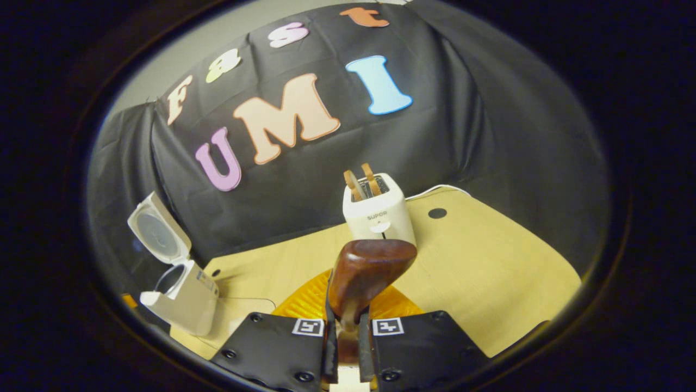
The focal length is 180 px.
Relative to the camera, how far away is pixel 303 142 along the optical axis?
0.607 m

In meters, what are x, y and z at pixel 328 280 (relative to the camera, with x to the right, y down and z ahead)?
(-0.013, 0.064, 0.112)

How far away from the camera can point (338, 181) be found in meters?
0.662

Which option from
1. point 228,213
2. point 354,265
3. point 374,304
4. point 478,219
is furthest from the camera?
point 228,213

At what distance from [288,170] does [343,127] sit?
280 mm

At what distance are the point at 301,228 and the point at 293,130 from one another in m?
0.463

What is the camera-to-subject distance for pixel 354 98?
543mm

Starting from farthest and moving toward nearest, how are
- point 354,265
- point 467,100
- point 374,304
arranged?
1. point 467,100
2. point 374,304
3. point 354,265

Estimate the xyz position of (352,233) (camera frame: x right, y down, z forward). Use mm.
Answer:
(12, 75, 355)

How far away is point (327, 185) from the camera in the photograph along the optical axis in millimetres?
667

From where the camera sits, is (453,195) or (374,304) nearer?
(374,304)

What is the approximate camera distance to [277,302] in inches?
13.41

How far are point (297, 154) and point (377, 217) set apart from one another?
459 mm

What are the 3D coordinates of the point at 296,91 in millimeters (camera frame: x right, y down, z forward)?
(-195, -480, 529)

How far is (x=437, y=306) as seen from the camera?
21.6cm

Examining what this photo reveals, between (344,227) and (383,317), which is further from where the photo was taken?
(344,227)

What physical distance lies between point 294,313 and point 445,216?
478 mm

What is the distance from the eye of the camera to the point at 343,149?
61.5 centimetres

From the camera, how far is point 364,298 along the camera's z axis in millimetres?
68

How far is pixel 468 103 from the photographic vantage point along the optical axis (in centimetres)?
47.2

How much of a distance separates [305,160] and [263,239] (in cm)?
47.3

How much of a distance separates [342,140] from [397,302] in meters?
0.608

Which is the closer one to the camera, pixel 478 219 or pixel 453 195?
pixel 478 219
